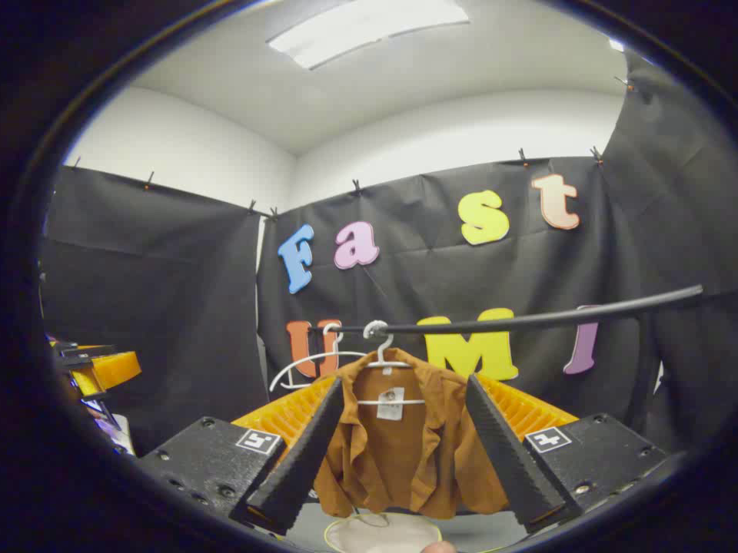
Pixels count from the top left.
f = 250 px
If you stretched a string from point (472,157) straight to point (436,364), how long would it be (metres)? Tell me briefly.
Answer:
approx 1.4 m
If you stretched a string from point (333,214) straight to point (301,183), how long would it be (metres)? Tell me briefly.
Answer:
approx 1.0 m
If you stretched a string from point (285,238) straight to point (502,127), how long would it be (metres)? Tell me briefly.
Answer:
approx 1.7 m
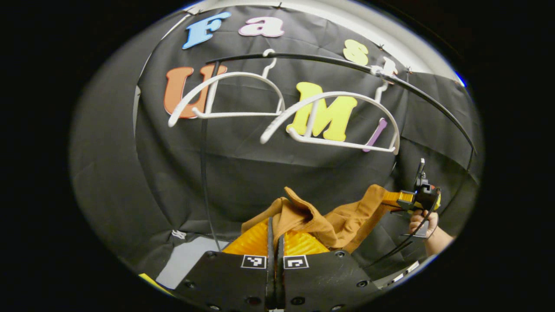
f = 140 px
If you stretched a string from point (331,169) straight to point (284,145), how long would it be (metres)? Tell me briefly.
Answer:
approx 0.3 m
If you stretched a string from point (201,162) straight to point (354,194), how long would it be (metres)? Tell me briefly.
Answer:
approx 1.0 m
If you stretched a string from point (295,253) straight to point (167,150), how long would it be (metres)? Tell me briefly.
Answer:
approx 0.7 m
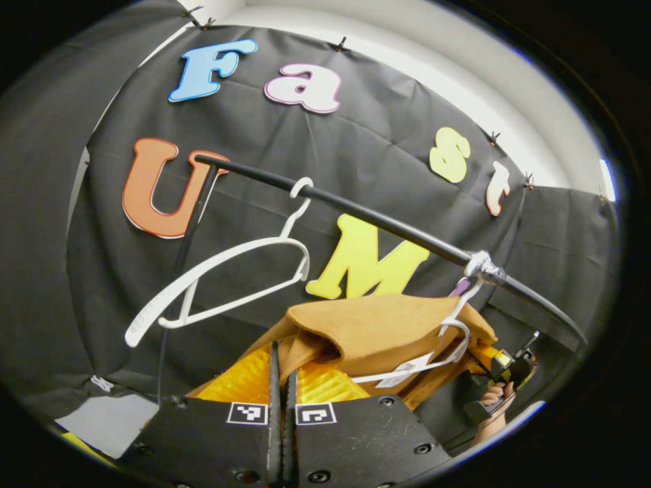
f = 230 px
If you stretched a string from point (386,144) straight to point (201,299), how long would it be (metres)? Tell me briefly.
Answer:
approx 0.7 m
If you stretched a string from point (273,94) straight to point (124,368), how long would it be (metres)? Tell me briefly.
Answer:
approx 1.4 m
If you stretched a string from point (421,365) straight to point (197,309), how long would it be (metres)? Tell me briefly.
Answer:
approx 0.6 m
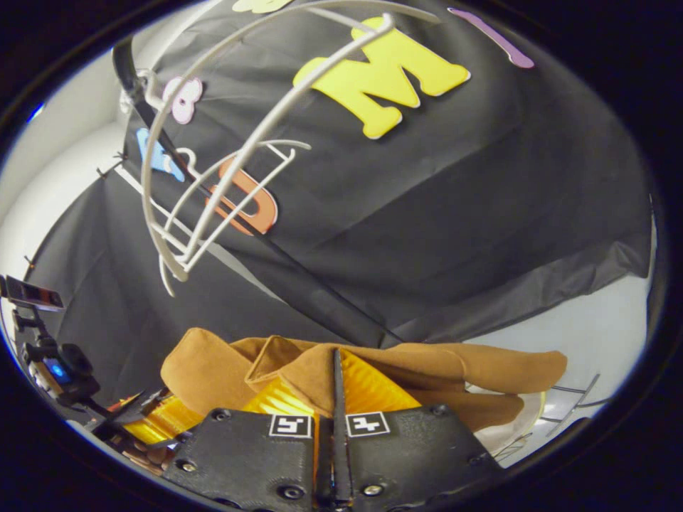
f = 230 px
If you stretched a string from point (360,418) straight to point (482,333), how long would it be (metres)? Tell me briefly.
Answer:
approx 1.2 m
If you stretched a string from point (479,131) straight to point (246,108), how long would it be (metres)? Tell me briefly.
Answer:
approx 0.6 m
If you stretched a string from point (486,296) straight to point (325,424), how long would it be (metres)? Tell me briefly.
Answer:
approx 1.0 m
